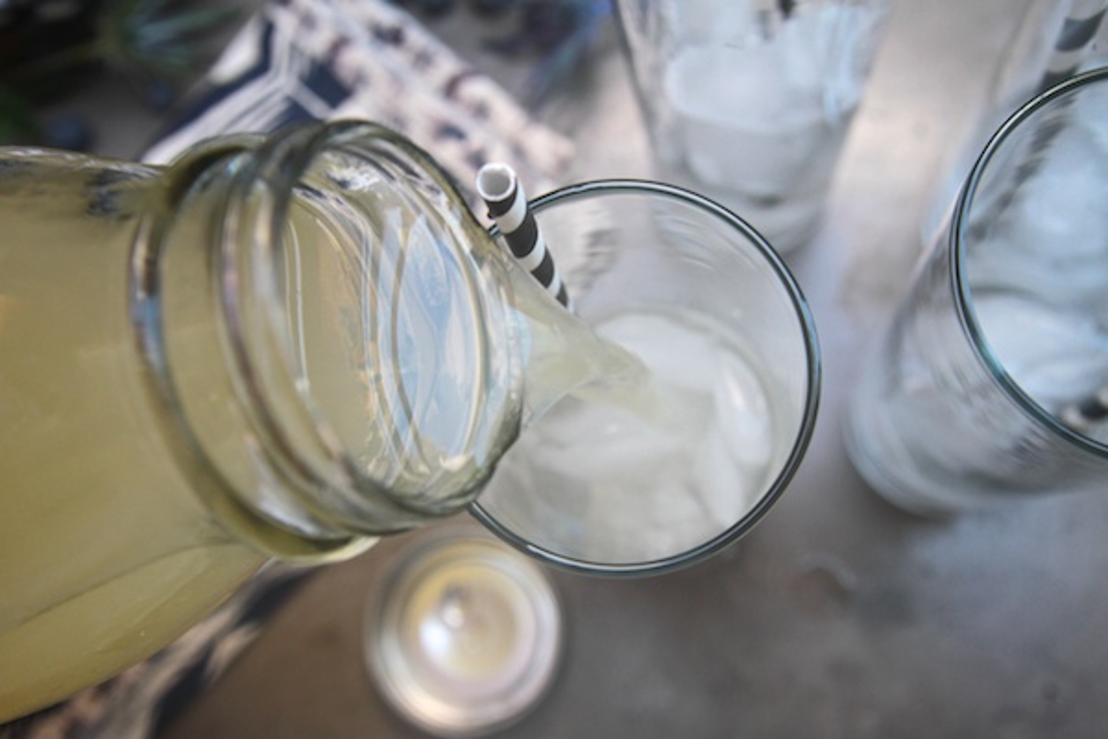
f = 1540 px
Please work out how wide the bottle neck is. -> 2.6in
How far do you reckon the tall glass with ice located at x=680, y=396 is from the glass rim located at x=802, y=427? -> 2.0in
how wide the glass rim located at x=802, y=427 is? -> 2.6in
